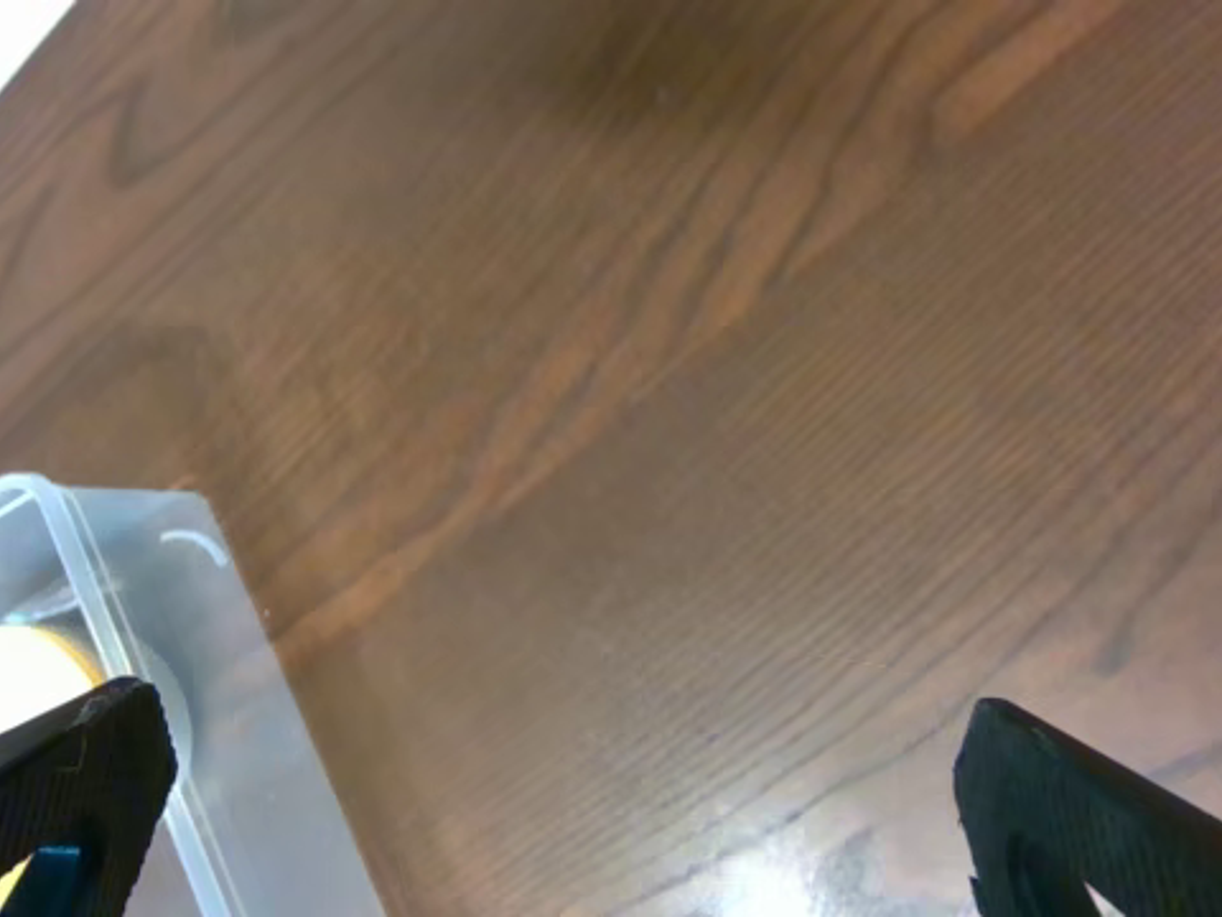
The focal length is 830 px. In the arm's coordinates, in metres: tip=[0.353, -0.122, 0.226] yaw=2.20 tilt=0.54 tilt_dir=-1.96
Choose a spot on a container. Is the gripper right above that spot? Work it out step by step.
Container: pixel (98, 564)
Going straight down, the gripper lands at: (739, 560)
Error right in the image ≈ -0.224 m
Error up in the image ≈ -0.002 m
Image right, in the arm's axes = (cos(yaw), sin(yaw)) = (cos(2.20), sin(2.20)) = (-0.589, 0.808)
Image up, in the arm's axes = (-sin(yaw), cos(yaw)) = (-0.808, -0.589)
Move = error right · image right + error up · image up = -0.224 · (-0.589, 0.808) + (-0.002) · (-0.808, -0.589) = (0.134, -0.180) m
New position = tip + move = (0.353, -0.122) + (0.134, -0.180) = (0.487, -0.302) m
Distance to move = √(0.134² + (-0.180)²) = 0.224 m
Lined up (within 0.02 m)? 0.224 ≥ 0.02, so no
